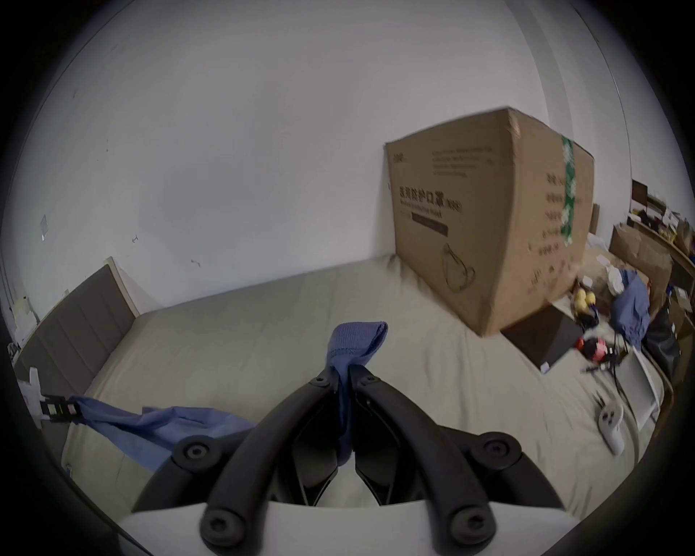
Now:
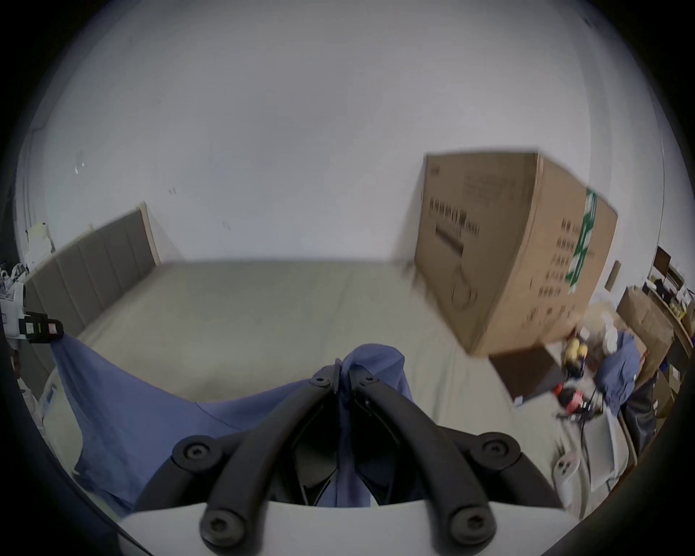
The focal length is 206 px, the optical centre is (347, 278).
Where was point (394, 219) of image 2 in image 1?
[366, 215]
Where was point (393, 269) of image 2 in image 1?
[376, 266]
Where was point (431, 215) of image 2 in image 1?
[404, 203]
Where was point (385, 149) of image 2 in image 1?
[342, 145]
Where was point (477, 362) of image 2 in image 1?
[491, 340]
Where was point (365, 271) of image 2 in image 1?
[348, 275]
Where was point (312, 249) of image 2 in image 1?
[289, 265]
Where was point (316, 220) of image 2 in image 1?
[287, 234]
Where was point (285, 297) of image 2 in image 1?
[272, 322]
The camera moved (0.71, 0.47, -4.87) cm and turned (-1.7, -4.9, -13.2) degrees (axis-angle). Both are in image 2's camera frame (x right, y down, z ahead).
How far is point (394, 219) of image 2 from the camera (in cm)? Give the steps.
Match in image 1: (366, 215)
Lens distortion: small
With the camera's turn undone = (366, 215) rotated by (1.7, 4.9, 13.2) degrees = (399, 216)
Disparity in x = 399 - 394 = 5 px, too small to triangulate
Estimated depth: about 89.4 cm
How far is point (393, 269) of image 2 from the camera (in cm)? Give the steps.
Match in image 1: (376, 266)
Lens distortion: small
With the camera's turn undone = (376, 266) rotated by (1.7, 4.9, 13.2) degrees = (397, 269)
Disparity in x = 397 - 393 = 4 px, too small to triangulate
Estimated depth: about 89.0 cm
